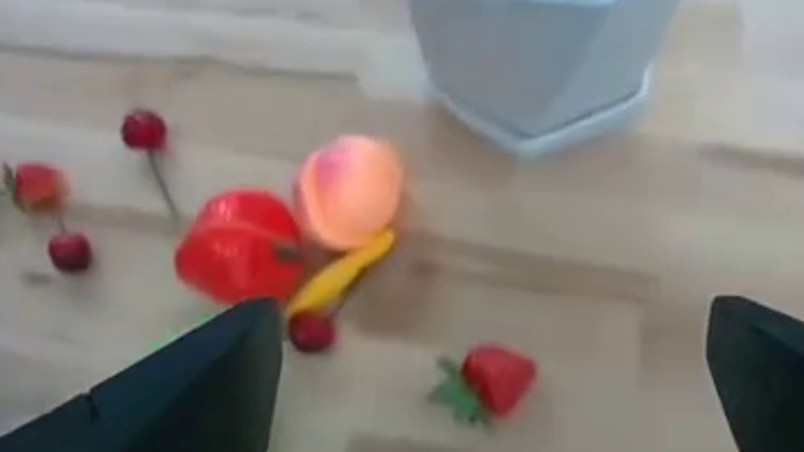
Question: Someone behind the camera has a finger on the orange ball. Should I tell them to slide it right or left to reach the red berry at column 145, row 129?
[1] left
[2] right
Answer: 1

Question: If the image were flipped so that left becomes right, which side of the orange ball would the red berry be on, right or left?
[1] left
[2] right
Answer: 2

